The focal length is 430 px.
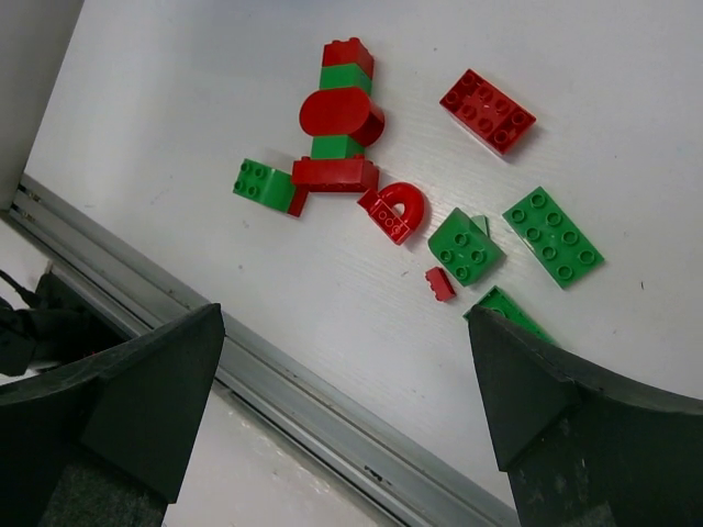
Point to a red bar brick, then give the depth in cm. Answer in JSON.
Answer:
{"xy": [335, 174], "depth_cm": 33.2}

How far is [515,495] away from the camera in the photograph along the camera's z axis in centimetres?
10.6

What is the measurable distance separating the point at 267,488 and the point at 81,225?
1.265ft

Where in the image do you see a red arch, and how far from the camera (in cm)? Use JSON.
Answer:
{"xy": [395, 211], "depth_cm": 33.9}

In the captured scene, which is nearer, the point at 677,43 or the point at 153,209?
the point at 677,43

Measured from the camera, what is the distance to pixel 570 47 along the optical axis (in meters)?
0.30

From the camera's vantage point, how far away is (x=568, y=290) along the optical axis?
0.28 metres

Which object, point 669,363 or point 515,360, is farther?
point 669,363

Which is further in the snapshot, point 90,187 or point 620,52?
point 90,187

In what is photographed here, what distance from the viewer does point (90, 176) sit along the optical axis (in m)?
0.51

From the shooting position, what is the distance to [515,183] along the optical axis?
0.30 meters

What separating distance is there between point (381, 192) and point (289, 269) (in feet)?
0.35

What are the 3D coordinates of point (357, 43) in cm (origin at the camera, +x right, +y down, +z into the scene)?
(-0.3, -17.0, 33.5)

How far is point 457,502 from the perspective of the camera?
308mm

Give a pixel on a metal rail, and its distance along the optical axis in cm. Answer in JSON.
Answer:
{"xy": [297, 384], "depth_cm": 37.5}

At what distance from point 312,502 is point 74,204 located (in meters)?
0.45

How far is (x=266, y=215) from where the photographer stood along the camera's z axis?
39.5 centimetres

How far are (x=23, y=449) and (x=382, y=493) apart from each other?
31.7 cm

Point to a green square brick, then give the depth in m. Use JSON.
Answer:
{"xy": [466, 246], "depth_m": 0.292}

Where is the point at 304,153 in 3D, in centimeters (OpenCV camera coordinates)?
(-5.0, -9.5, 38.3)

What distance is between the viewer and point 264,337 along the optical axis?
386 mm
